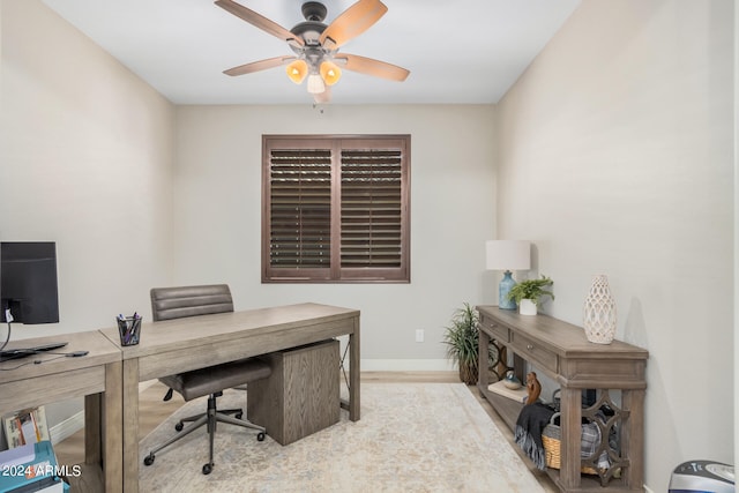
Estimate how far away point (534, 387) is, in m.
2.533
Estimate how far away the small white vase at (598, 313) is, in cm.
187.1
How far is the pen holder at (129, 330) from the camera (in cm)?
173.3
